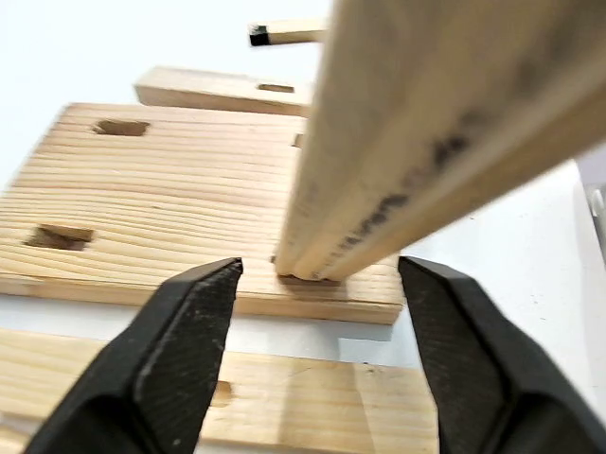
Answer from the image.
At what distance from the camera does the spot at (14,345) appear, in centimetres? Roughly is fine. 12 centimetres
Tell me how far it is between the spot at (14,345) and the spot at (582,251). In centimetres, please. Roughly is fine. 31 centimetres
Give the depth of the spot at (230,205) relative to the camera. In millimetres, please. 158 millimetres
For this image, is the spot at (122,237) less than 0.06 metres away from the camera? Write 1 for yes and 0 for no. 0
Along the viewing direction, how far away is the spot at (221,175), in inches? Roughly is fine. 7 inches
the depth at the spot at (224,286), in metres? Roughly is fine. 0.08 metres
